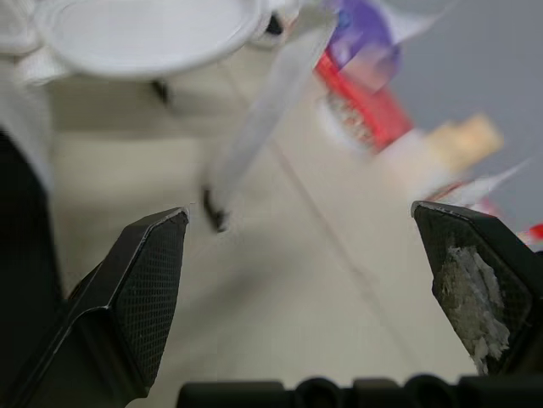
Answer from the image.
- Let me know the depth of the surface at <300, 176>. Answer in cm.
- 31.6 cm
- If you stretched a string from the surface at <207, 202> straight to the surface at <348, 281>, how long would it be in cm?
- 14.2 cm
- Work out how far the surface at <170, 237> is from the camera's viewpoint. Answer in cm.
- 8.8 cm
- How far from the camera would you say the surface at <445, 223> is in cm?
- 8.4 cm
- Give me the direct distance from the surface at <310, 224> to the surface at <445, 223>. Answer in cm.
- 20.4 cm
